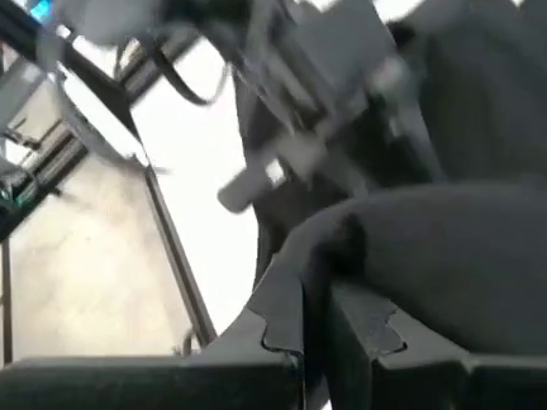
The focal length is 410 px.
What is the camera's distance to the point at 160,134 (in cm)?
49.2

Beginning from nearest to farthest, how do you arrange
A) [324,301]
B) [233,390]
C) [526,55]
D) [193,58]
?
1. [233,390]
2. [324,301]
3. [526,55]
4. [193,58]

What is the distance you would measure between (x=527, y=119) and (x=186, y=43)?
0.422 metres

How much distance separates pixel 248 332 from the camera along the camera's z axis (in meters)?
0.065

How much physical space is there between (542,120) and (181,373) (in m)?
0.281

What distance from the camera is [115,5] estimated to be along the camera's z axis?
0.198 m

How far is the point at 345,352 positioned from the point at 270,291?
0.060 ft

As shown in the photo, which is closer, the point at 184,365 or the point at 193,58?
the point at 184,365

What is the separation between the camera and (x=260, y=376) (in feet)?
0.119

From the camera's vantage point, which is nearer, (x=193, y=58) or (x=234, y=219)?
(x=234, y=219)

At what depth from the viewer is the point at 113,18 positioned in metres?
0.202

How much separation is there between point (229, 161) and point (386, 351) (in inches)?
14.23

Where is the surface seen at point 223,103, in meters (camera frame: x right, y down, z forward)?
(-0.056, -0.113, 0.453)

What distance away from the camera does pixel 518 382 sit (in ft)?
0.116

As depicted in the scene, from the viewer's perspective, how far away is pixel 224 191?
0.798ft

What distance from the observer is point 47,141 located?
594 mm

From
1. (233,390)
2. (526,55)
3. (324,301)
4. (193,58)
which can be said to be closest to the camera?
(233,390)

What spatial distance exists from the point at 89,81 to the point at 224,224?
0.274 meters

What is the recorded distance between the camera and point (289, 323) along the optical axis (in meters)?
0.068

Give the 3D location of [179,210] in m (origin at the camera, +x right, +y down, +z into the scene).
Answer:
(-0.097, 0.006, 0.420)

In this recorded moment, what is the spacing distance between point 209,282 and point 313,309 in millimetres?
283

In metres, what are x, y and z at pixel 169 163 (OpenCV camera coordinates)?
(-0.118, -0.046, 0.460)

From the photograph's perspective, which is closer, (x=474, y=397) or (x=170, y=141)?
(x=474, y=397)
